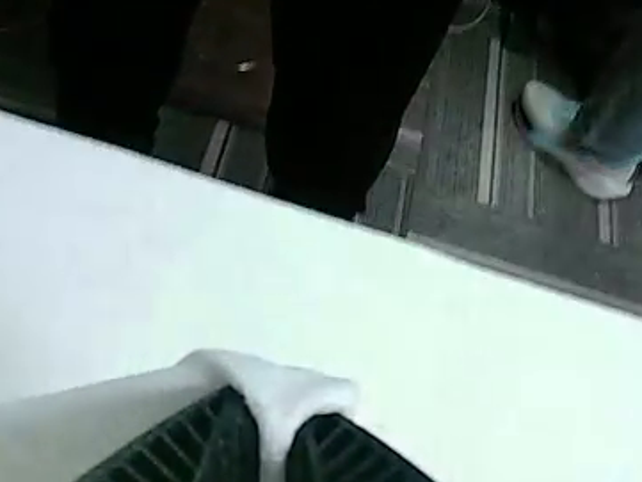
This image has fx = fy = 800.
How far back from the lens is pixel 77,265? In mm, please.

349 mm

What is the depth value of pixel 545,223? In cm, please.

139.8 cm

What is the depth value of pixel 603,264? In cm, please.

137.9 cm

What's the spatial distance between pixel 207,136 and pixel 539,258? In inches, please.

23.0 in

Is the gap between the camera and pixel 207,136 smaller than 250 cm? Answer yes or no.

Yes

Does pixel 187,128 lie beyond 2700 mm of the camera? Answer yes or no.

No

